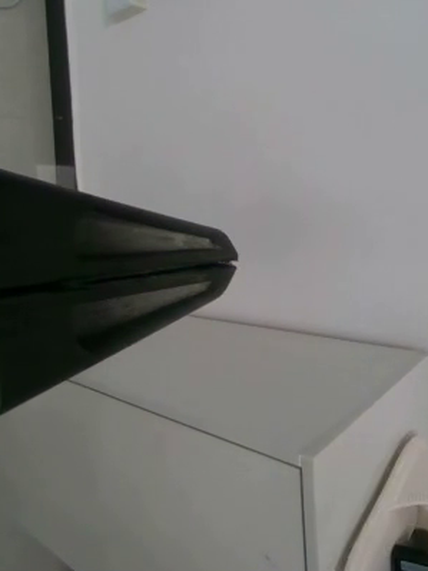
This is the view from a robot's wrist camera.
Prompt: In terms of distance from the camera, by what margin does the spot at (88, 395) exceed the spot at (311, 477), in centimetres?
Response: 14.1 centimeters.

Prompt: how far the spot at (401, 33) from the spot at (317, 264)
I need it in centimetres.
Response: 25.5 centimeters.

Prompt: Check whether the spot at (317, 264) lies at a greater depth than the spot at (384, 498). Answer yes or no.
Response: Yes.

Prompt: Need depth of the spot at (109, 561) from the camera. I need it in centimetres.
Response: 47.6 centimeters.

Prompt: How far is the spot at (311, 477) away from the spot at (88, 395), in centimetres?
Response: 22.2 centimeters.

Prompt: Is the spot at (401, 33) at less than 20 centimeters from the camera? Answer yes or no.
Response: No.

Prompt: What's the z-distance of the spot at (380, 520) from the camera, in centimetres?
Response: 35.3 centimeters.

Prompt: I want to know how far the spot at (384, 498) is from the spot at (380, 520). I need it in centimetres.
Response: 1.7 centimeters.

